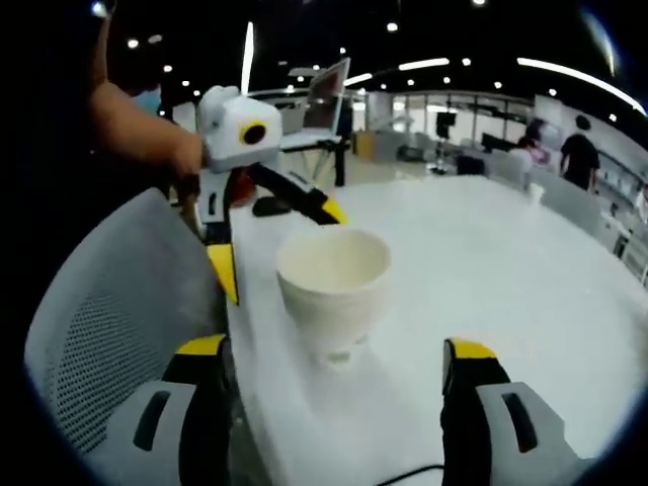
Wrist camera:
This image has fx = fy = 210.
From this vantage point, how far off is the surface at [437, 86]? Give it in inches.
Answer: It's 167.3 in away.
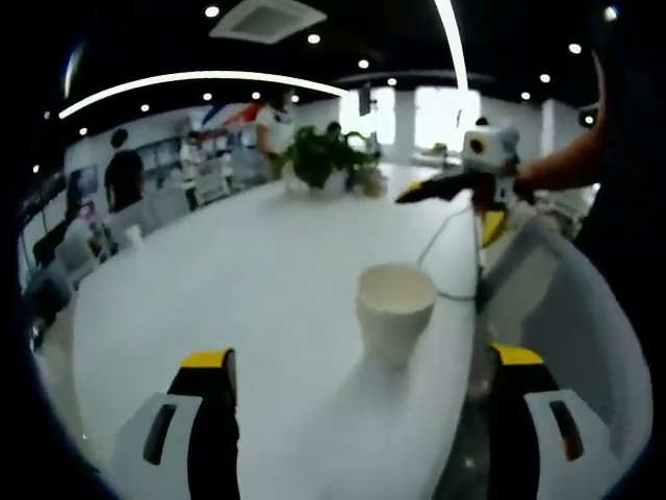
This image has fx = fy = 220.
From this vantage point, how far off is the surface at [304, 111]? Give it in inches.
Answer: It's 209.4 in away.
